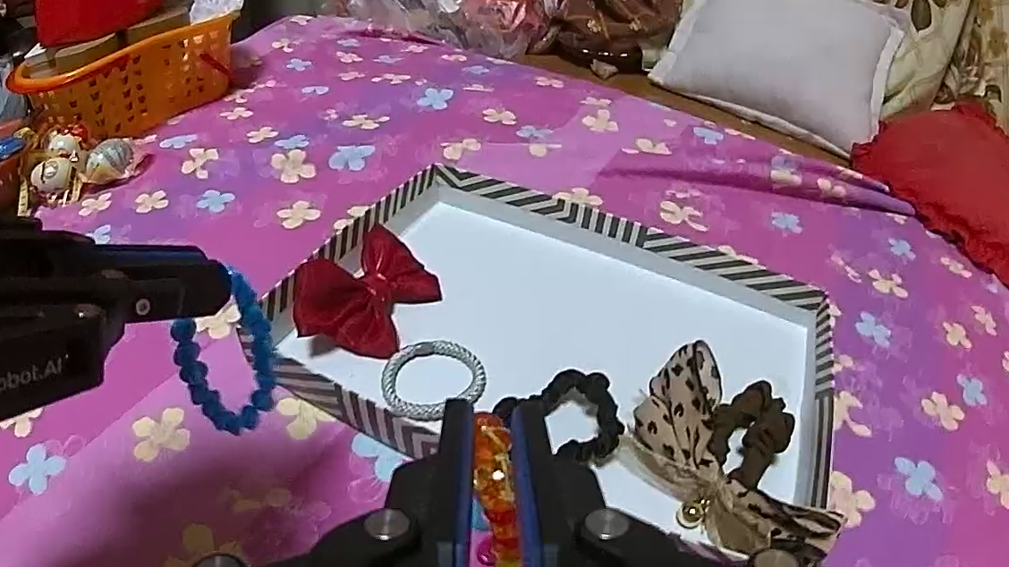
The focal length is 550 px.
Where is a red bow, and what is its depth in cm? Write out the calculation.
Pixel: (346, 307)
Endpoints: (320, 258), (397, 335)
Span in the image = sqrt((397 - 320)**2 + (335 - 258)**2) = 109 px
Actual span ~ 6.6 cm
Depth = focal length * actual span / span in the image = 550 * 6.6 / 109 = 33.3 cm
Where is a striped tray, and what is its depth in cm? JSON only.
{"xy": [793, 299], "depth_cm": 35.3}
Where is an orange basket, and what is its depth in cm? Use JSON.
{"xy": [173, 73], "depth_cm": 58.3}
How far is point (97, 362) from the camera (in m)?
0.096
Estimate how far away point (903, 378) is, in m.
0.323
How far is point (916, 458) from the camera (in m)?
0.266
